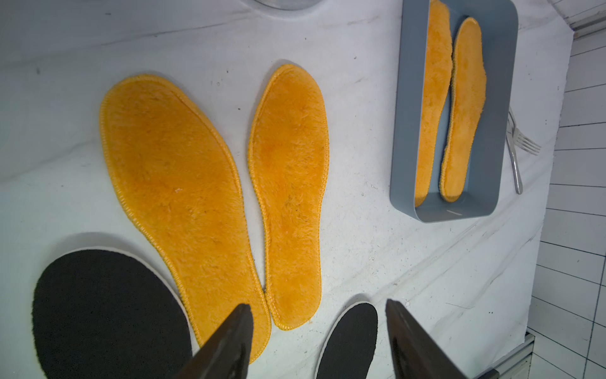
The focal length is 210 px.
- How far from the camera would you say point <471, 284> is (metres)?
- Somewhere near 0.393 metres.
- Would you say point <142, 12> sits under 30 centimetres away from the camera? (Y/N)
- Y
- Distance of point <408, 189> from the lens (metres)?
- Around 0.248 metres.
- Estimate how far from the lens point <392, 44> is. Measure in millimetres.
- Close to 247 millimetres.
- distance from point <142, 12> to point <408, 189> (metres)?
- Approximately 0.275 metres.
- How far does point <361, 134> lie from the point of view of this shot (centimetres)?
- 24.0 centimetres or so.
